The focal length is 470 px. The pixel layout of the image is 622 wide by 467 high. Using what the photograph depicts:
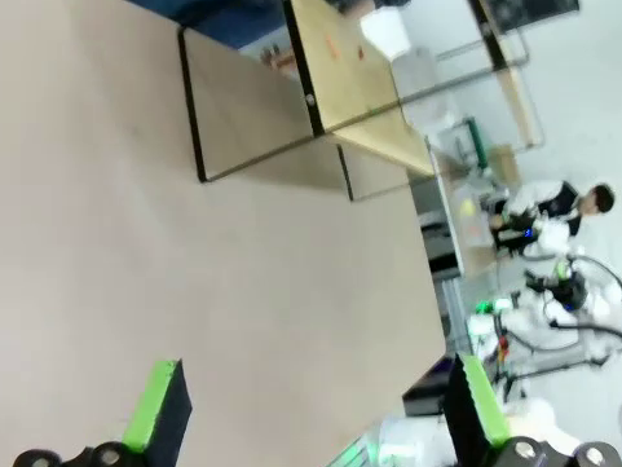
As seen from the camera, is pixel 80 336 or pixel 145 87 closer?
pixel 80 336

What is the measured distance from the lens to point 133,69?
18.04 inches

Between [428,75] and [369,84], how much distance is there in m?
0.137

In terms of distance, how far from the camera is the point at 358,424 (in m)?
0.684

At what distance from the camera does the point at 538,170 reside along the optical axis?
3.227 m

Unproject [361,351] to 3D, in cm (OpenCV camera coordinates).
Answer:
(8.3, 19.2, 74.8)

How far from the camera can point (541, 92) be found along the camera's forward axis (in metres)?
3.181

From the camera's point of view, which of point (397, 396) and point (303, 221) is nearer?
point (303, 221)

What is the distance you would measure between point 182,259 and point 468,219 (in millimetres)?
2017

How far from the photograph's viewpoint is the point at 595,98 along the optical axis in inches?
116.06

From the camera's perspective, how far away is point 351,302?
2.485ft

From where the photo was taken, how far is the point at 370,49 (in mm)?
652

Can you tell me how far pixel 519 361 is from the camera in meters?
2.485

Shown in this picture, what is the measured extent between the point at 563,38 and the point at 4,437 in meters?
3.623

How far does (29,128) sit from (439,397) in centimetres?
211.2

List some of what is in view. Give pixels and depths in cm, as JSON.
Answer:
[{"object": "shelf", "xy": [342, 86], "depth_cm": 50.9}]

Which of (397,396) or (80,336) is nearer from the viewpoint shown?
(80,336)

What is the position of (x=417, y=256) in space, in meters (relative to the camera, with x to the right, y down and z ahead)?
(0.256, 0.056, 1.110)
